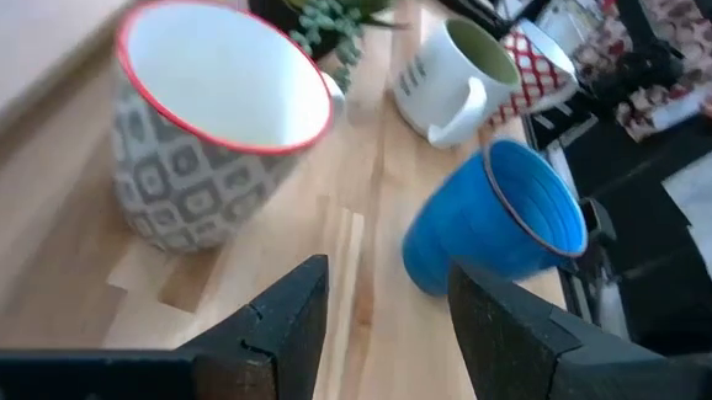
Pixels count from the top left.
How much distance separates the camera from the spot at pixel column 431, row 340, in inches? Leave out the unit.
10.8
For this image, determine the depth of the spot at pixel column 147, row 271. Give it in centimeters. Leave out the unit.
20.4
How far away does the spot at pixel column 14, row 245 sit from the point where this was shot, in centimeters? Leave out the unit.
17.9
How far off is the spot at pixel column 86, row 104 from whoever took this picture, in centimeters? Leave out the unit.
23.5
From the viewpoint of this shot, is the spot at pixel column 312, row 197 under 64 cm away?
Yes.
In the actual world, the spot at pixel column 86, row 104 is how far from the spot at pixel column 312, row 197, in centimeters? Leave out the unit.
14.9
